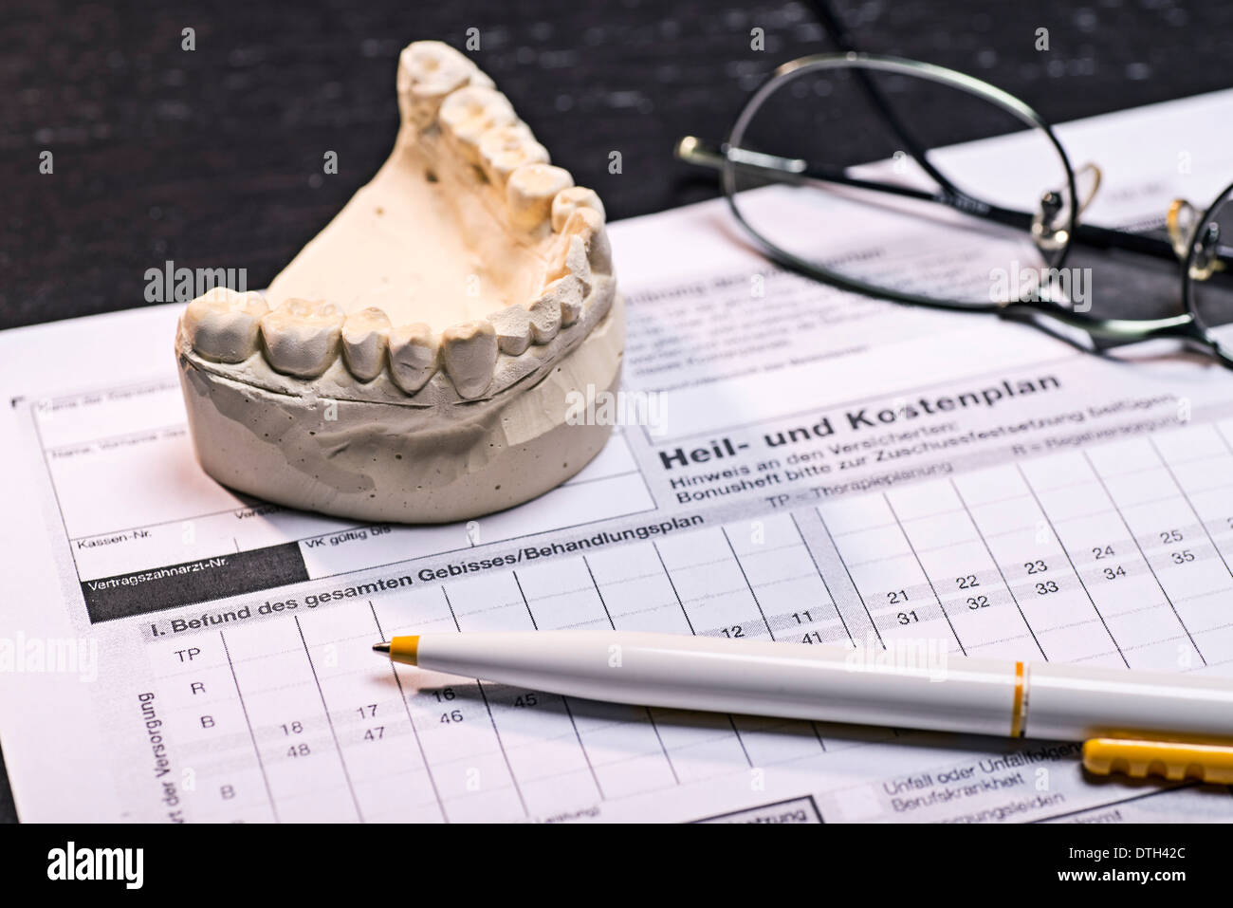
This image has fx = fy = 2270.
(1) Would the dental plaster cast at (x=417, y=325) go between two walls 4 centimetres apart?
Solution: No.
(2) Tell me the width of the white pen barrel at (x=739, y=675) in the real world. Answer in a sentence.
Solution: Side to side, the width of the white pen barrel at (x=739, y=675) is about 0.9 centimetres.
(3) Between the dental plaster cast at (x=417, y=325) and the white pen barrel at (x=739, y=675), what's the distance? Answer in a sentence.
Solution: The segment joining the dental plaster cast at (x=417, y=325) and the white pen barrel at (x=739, y=675) has a length of 6.4 centimetres.
